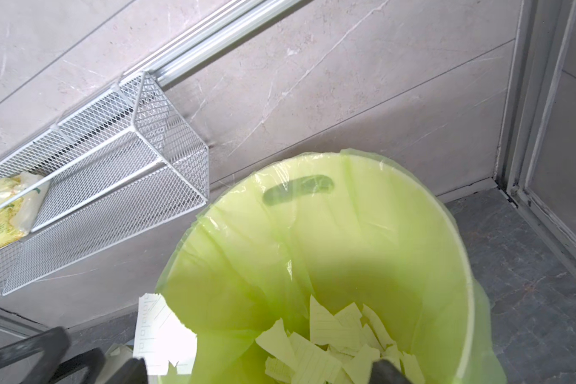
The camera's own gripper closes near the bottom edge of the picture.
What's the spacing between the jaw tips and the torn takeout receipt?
roughly 179 millimetres
